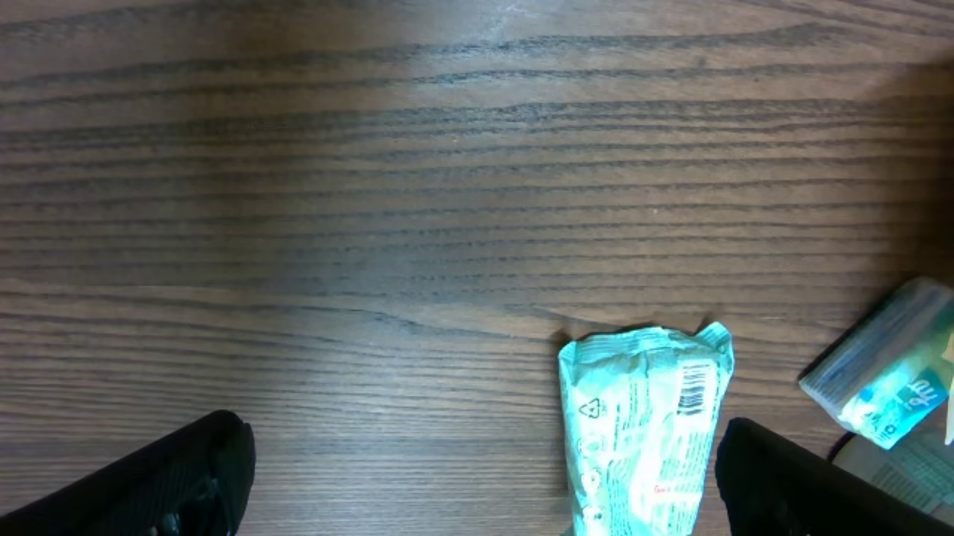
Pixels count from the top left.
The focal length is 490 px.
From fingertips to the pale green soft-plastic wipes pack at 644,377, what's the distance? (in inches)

5.0 in.

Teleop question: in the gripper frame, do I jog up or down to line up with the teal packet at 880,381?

Down.

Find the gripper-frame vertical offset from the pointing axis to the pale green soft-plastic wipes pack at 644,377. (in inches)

2.2 in down.

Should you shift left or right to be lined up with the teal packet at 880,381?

Right.

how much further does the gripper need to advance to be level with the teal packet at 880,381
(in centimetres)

10.3 cm.

